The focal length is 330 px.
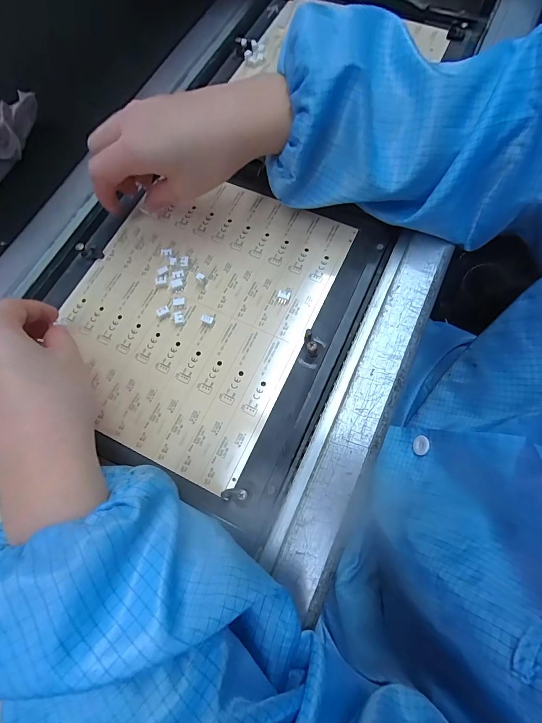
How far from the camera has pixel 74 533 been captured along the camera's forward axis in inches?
5.49

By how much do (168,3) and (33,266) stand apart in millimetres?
432

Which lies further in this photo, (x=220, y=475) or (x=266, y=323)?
(x=266, y=323)

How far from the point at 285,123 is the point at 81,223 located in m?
0.211

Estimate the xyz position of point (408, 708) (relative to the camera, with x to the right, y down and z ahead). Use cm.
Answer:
(7.3, 18.5, 17.4)

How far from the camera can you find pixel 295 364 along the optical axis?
0.889 ft

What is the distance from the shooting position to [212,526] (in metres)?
0.200

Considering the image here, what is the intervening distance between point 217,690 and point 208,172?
0.313 m

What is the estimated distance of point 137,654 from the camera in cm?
13.0

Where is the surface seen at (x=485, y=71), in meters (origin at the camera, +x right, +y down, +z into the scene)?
(0.145, -0.196, 0.221)

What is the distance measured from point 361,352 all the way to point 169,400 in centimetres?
15.8

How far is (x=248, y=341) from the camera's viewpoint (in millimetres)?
276

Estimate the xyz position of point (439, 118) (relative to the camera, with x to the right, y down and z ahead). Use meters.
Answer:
(0.116, -0.168, 0.227)

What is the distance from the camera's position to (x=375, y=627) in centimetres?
35.1

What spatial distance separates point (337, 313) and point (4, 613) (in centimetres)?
26.2

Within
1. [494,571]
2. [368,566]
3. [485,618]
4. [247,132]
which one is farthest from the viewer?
[368,566]

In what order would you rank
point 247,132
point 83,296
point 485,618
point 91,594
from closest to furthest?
point 91,594 < point 485,618 < point 247,132 < point 83,296

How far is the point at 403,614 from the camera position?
0.285 meters

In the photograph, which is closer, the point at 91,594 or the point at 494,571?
the point at 91,594

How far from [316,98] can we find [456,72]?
0.326 ft

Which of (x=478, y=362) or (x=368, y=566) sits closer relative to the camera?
(x=478, y=362)

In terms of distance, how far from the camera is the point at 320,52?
0.658 ft

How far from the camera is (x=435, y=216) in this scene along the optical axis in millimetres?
261
